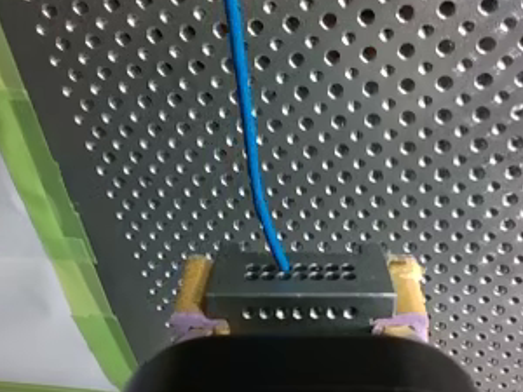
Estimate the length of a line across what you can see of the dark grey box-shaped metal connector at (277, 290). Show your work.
Actual span ≈ 4.1 cm
Opposite edges: (206, 292), (392, 289)
Span in pixels = sqrt((392 - 206)^2 + (292 - 289)^2) = 186 px
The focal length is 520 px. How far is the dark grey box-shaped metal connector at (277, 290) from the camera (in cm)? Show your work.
Distance from the camera = focal length * actual span / span in pixels = 520 * 4.1 / 186 = 11.5 cm
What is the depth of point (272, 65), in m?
0.302
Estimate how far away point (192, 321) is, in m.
0.116
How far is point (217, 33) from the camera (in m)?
0.298
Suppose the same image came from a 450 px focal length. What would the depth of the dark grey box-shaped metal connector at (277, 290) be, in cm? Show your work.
Distance from the camera = focal length * actual span / span in pixels = 450 * 4.1 / 186 = 9.9 cm
